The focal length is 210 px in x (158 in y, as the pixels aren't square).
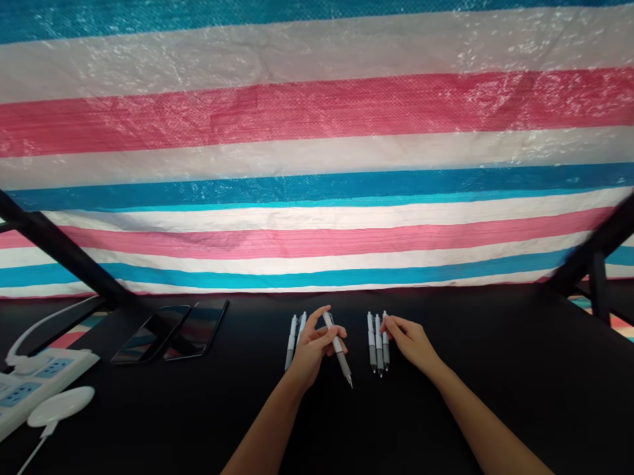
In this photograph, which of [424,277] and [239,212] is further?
[424,277]

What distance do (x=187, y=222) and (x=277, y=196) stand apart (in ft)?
0.69

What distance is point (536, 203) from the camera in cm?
32.4

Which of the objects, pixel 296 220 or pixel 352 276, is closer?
pixel 296 220

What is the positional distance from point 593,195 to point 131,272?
38.80 inches

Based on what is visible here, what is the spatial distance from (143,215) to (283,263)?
0.957 feet

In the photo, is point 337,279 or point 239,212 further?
point 337,279

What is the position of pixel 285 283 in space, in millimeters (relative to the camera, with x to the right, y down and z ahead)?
(-67, 133, 467)

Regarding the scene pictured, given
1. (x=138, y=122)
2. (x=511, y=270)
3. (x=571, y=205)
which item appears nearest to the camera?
(x=138, y=122)

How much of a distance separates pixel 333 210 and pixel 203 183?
0.669 ft

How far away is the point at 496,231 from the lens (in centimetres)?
36.0

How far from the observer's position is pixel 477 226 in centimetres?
34.9

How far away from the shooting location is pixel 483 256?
41.0 cm

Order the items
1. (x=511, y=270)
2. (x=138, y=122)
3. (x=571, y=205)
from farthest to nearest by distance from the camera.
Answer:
(x=511, y=270), (x=571, y=205), (x=138, y=122)

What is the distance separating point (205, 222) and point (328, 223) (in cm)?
23.2

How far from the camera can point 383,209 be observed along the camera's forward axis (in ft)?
1.09

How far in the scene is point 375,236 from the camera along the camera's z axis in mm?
373

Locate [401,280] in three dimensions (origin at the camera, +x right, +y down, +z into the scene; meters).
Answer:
(0.193, 0.128, 0.452)

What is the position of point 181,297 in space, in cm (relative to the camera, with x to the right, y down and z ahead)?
(-37.7, 22.5, 62.9)

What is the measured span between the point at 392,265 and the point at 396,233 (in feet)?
0.31

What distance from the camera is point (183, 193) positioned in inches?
13.64

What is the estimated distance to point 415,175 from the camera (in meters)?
0.28

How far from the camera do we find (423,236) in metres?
0.37
